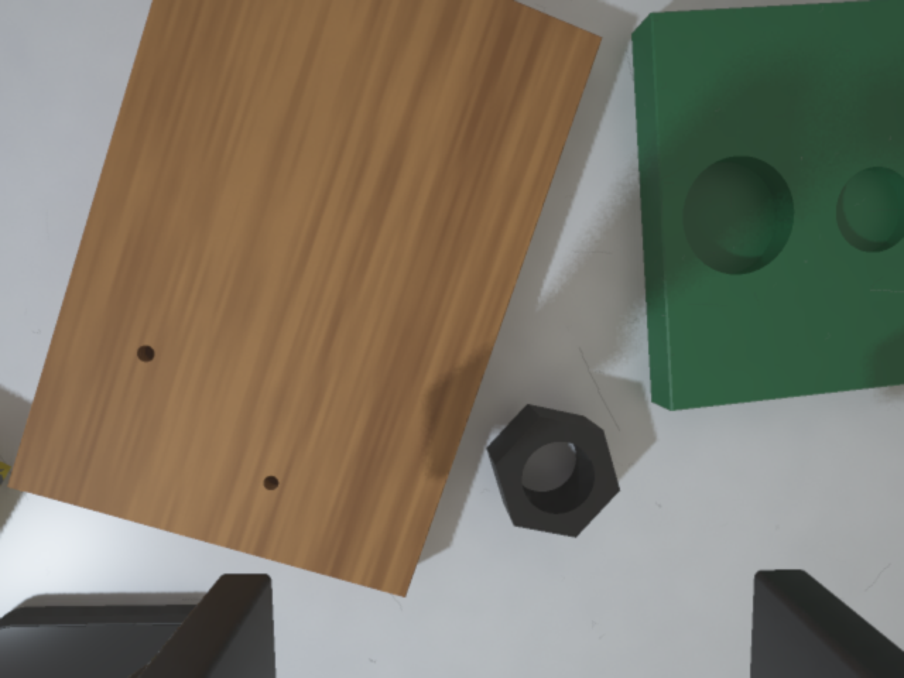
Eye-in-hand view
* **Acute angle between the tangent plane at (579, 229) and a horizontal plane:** 0°
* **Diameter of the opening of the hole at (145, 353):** 0.4 cm
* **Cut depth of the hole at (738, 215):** 0.8 cm
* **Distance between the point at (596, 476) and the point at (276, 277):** 10.3 cm
